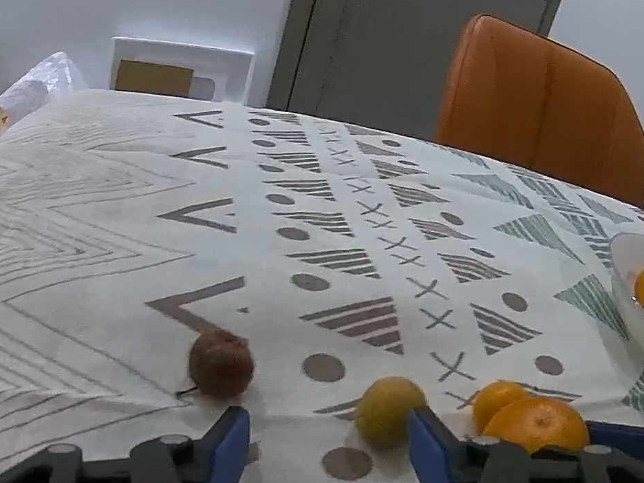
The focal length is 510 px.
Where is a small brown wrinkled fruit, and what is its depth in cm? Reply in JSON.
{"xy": [221, 362], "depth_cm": 17.5}
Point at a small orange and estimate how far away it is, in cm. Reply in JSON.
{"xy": [496, 393], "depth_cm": 19.7}
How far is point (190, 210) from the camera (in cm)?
27.6
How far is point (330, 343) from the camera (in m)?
0.220
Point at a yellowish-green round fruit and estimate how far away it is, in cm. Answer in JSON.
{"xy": [381, 412], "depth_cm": 18.0}
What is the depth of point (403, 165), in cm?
41.4
